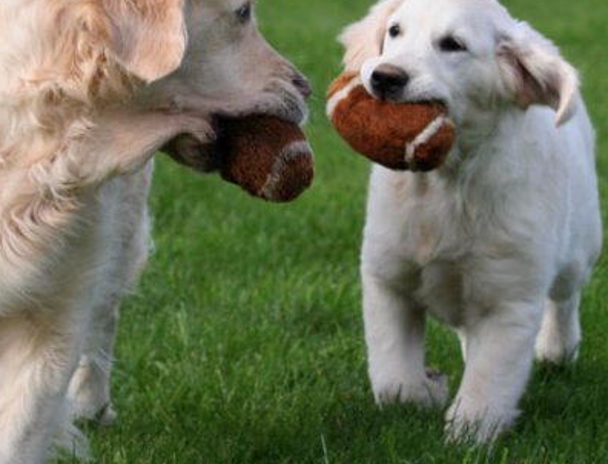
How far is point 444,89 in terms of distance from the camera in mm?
3702

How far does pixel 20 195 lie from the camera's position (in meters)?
2.98

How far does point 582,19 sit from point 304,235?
6.30 metres

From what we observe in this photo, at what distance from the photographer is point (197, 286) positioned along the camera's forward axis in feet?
16.1

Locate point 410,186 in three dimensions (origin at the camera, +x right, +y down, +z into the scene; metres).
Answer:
(0.27, -0.12, 3.95)

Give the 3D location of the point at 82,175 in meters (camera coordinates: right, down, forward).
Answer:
(-0.43, -0.11, 2.98)

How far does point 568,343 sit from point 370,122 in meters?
1.25

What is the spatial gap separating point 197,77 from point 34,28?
374 mm

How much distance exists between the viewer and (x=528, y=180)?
3921 millimetres

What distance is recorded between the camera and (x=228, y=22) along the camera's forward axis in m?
3.12

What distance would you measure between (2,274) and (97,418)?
101 centimetres

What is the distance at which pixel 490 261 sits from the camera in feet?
12.8

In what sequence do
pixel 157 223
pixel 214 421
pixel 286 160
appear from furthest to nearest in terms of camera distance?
1. pixel 157 223
2. pixel 214 421
3. pixel 286 160

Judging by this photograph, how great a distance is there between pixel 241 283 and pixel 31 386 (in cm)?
180

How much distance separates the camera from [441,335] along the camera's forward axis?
4.78 meters

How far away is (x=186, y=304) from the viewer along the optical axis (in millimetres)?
4738

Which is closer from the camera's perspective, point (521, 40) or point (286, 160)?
point (286, 160)

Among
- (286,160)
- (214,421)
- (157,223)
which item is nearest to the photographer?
(286,160)

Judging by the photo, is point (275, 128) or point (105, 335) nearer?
point (275, 128)

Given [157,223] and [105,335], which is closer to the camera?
[105,335]

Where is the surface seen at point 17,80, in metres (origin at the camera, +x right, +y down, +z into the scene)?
(-0.54, -0.29, 2.91)

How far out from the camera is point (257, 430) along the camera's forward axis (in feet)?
12.3

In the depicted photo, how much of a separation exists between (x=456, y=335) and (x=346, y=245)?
2.85 ft
